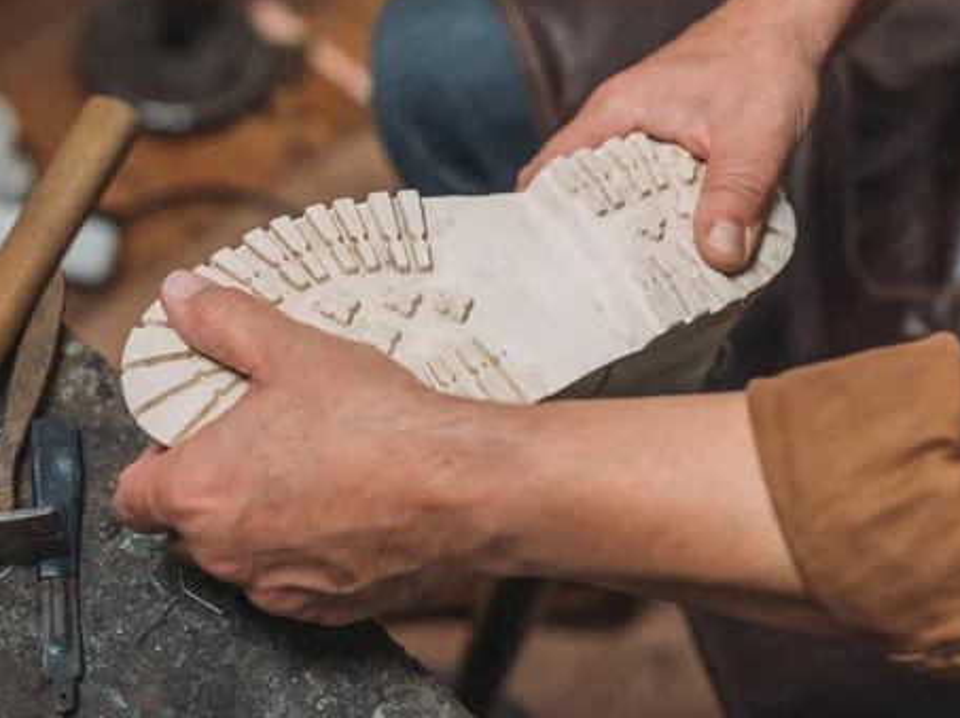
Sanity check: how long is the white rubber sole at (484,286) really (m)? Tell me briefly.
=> Best guess, 0.284m.
